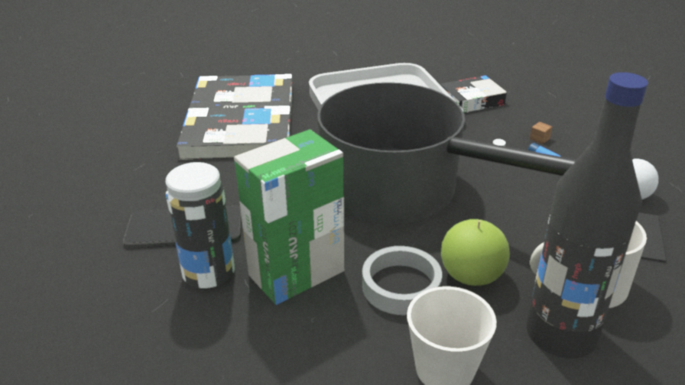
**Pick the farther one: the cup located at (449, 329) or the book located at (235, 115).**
book

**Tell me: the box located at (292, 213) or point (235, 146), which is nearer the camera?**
box located at (292, 213)

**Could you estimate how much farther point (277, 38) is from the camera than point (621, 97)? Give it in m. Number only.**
0.880

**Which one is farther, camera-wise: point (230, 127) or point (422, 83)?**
point (422, 83)

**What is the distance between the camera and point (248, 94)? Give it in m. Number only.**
1.141

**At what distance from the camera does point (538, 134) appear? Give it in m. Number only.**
1.035

